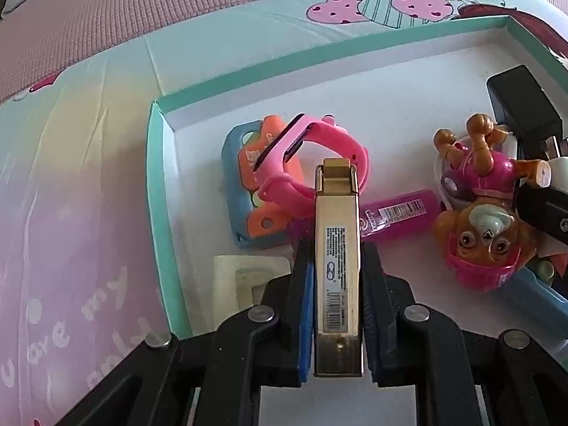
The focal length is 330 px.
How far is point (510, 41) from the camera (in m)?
0.25
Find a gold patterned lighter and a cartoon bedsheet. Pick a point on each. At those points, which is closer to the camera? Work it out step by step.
Gold patterned lighter: at (338, 354), depth ≈ 9.1 cm
Cartoon bedsheet: at (48, 189), depth ≈ 18.2 cm
Comparison: 9.1 < 18.2
Closer: gold patterned lighter
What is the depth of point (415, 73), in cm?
23.1
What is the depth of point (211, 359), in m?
0.06
